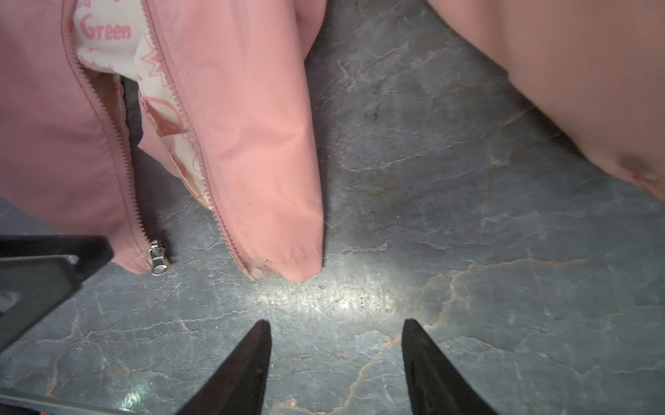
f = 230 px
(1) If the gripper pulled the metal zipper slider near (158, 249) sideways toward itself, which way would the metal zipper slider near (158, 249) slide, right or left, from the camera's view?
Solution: right
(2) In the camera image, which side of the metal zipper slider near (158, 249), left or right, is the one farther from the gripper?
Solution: left
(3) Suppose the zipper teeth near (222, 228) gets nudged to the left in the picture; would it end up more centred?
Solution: no
